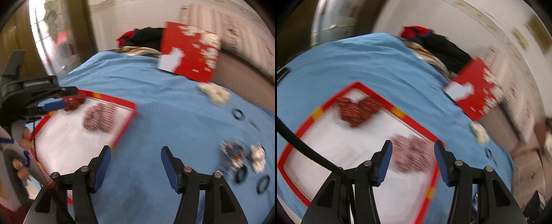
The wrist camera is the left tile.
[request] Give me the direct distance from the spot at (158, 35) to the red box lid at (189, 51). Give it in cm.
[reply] 32.5 centimeters
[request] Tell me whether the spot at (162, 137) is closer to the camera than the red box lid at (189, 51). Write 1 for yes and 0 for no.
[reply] 1
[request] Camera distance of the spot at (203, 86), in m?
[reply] I'd say 0.329 meters.
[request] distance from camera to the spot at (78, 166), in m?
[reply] 0.182 meters, roughly.
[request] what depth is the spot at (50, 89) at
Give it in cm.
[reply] Close to 11.6 centimeters.
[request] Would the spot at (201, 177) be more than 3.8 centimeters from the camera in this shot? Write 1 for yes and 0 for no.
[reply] 1
